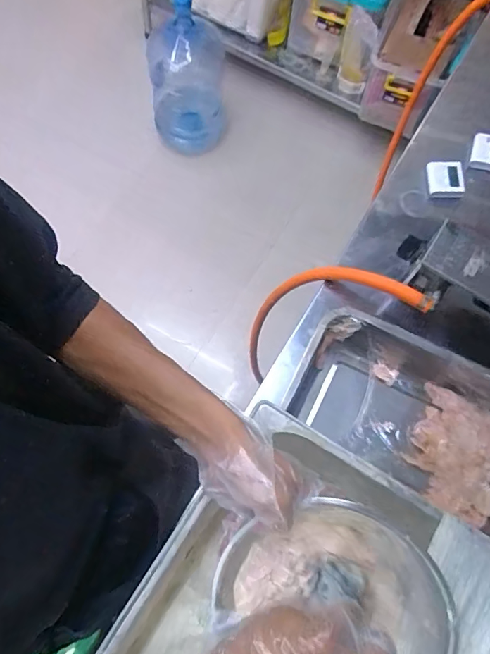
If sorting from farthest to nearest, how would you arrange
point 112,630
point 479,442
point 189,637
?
point 479,442 > point 189,637 > point 112,630

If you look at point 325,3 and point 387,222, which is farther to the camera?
point 325,3

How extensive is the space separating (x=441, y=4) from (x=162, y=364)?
203.8 cm

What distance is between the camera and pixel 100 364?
0.378m

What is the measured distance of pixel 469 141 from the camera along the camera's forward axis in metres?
0.836

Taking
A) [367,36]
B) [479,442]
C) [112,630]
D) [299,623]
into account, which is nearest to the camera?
[299,623]

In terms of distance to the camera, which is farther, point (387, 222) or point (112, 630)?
point (387, 222)

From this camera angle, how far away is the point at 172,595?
470 millimetres

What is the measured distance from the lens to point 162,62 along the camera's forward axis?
5.462ft

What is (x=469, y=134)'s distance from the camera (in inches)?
33.30

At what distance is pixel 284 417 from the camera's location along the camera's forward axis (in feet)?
1.471

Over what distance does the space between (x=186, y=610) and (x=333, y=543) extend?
19.9 centimetres

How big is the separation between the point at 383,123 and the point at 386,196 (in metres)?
1.287

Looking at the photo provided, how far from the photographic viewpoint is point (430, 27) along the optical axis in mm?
1920

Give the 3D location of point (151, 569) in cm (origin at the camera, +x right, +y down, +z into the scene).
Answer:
(-9.2, 24.0, 39.6)

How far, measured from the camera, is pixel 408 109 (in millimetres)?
1818

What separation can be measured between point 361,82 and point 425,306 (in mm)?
1535

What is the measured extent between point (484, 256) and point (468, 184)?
213 millimetres

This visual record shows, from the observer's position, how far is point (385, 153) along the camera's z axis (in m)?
1.991

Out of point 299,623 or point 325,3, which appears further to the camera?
point 325,3

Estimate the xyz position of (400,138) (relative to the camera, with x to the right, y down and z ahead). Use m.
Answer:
(0.601, -0.718, 1.921)

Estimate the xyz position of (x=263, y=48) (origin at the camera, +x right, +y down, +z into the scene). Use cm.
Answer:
(6.0, -111.9, 200.6)

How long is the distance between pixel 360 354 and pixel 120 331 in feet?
1.222
